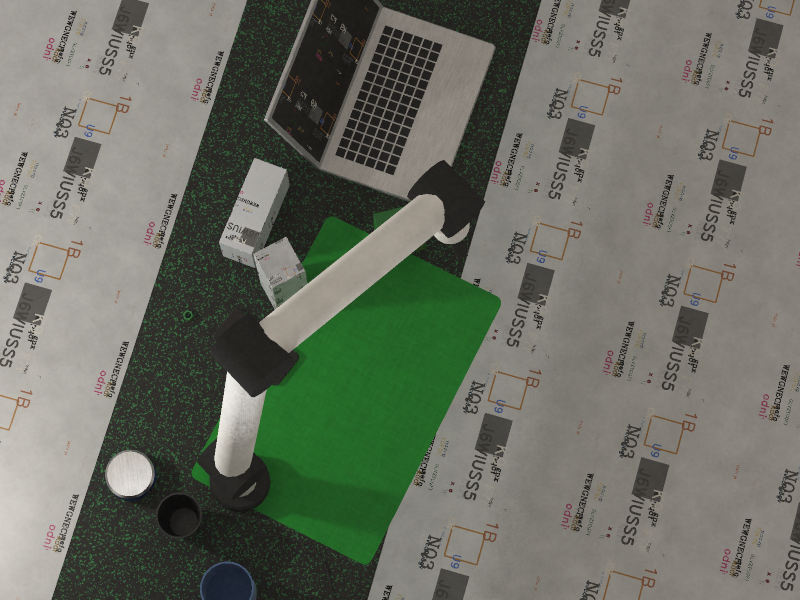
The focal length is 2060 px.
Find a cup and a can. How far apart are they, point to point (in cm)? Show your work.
Cup: pixel (179, 515), depth ~ 355.4 cm
Can: pixel (130, 475), depth ~ 353.9 cm
Offset across the image ~ 10.8 cm
Depth offset = 355.4 - 353.9 = 1.5 cm
Distance = sqrt(offset across the image**2 + depth offset**2) = sqrt(10.8**2 + 1.5**2) = 10.9 cm
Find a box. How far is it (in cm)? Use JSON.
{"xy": [280, 271], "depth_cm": 344.7}
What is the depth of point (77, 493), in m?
4.25
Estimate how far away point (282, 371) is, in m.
2.88
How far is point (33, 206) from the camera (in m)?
4.39
